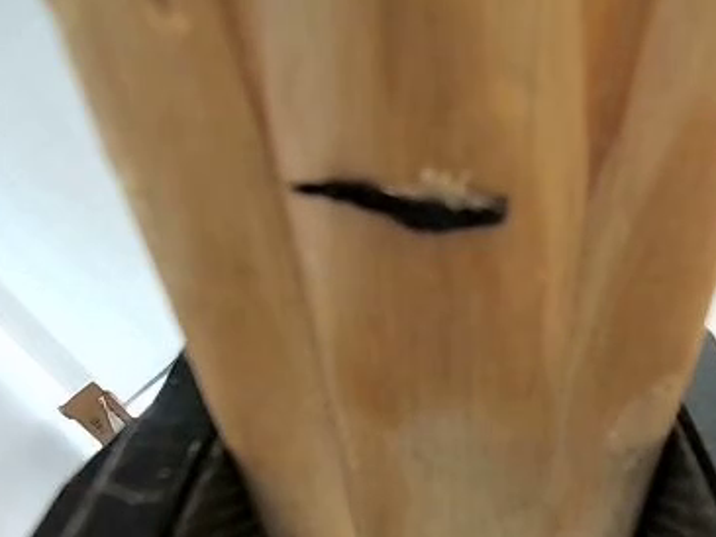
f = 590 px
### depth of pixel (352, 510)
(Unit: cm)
I'd say 6.4 cm.

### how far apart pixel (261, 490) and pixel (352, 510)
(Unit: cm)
Close to 1.0 cm.

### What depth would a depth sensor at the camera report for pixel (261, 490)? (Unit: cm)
6.5 cm, roughly.

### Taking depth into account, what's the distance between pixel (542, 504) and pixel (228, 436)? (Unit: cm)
I get 3.3 cm.

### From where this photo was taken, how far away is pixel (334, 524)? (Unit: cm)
6.6 cm or so.

